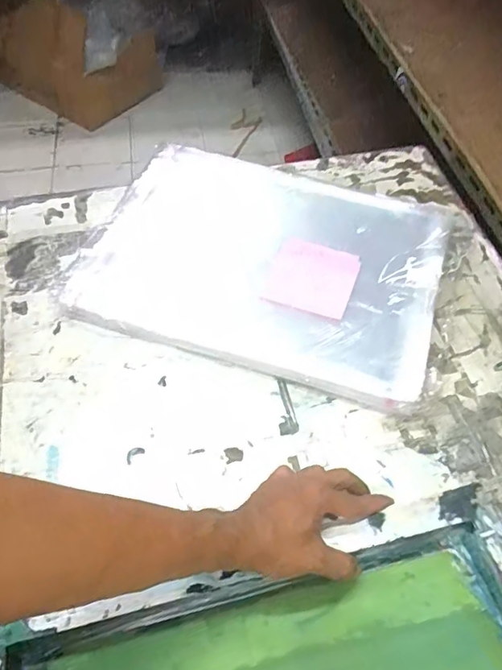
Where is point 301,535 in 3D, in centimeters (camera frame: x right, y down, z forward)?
(4.1, 16.2, 42.1)

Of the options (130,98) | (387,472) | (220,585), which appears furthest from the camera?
(130,98)

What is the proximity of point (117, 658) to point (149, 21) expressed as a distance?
2.177 metres

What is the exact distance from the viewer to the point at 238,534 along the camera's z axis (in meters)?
0.396

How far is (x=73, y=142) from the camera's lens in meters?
1.968

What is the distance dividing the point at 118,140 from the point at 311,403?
5.835 feet

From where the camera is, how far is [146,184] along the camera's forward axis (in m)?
0.722

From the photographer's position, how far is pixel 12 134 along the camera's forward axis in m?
1.960

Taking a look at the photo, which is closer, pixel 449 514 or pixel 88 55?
pixel 449 514

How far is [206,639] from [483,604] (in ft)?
0.808

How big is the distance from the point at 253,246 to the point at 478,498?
376 mm

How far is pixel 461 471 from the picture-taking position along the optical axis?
531 mm

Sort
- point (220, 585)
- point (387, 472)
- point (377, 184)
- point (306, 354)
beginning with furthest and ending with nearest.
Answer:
1. point (377, 184)
2. point (306, 354)
3. point (387, 472)
4. point (220, 585)

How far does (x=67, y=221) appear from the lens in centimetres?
73.3

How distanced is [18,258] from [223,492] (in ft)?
1.354

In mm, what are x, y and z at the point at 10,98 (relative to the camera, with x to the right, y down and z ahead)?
(-953, -937, 2070)

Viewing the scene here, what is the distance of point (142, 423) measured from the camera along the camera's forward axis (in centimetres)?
55.8

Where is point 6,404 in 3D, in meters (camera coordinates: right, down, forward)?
(-0.266, 0.076, 0.568)

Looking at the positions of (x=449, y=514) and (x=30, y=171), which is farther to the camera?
(x=30, y=171)

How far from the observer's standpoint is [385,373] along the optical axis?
0.582 meters

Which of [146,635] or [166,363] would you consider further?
[166,363]

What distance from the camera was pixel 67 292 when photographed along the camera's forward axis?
62.5 centimetres

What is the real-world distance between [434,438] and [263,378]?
0.639 ft
